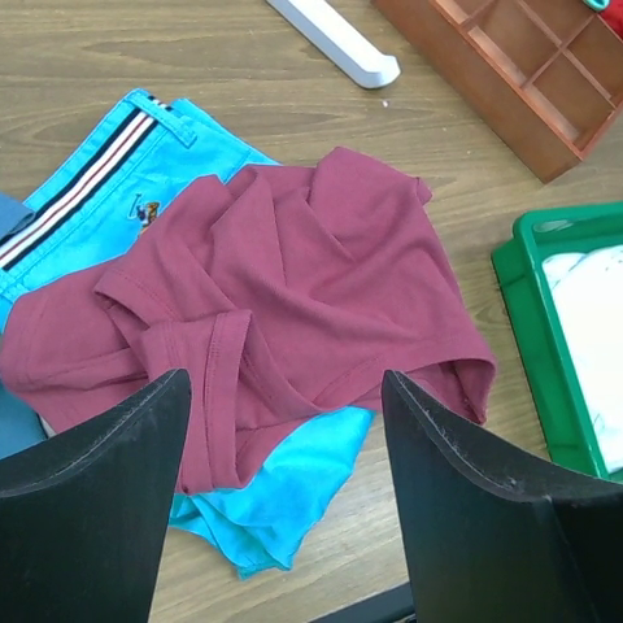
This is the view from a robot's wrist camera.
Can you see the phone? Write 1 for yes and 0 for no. 0
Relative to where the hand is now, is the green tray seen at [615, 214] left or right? right
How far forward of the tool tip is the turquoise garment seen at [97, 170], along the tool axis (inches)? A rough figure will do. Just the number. 9
